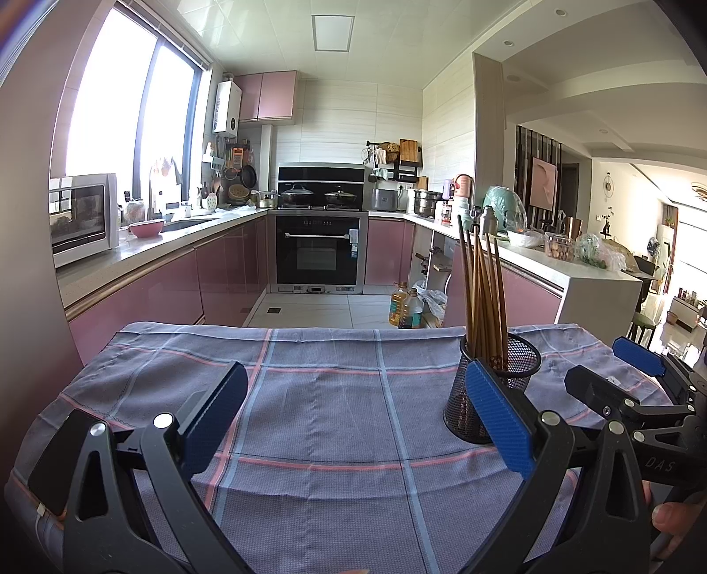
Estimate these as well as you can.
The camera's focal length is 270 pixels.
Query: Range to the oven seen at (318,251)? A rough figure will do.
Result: Roughly 2.4 m from the viewpoint.
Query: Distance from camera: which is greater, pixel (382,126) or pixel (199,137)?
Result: Pixel (382,126) is the farther one.
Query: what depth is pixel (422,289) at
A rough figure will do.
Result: 1.9 m or so.
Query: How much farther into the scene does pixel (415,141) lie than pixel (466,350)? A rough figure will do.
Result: About 2.4 m further away.
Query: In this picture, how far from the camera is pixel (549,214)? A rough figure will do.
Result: It's roughly 3.0 m from the lens.
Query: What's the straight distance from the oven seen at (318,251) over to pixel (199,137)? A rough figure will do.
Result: About 1.5 m.
